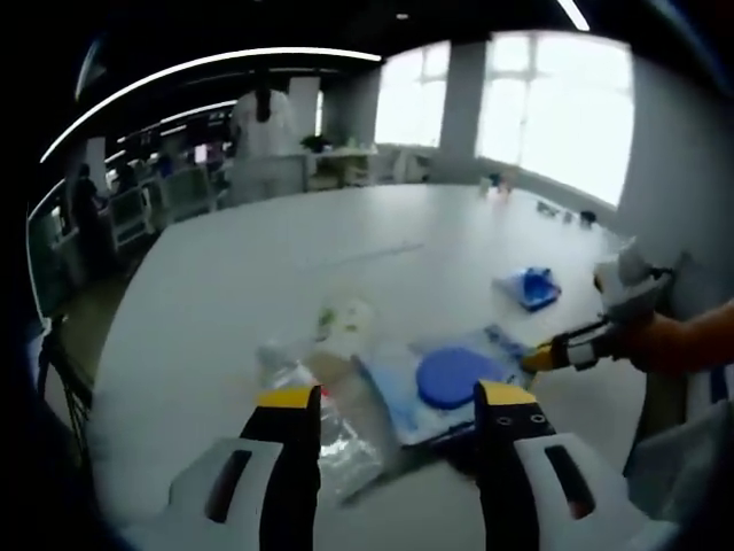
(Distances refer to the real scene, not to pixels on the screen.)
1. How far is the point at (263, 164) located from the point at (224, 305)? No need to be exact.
1021 millimeters
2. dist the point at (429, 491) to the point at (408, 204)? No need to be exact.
834 millimeters
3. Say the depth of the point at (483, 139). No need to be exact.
2324 millimeters
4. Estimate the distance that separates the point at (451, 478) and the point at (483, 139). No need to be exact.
3013 millimeters
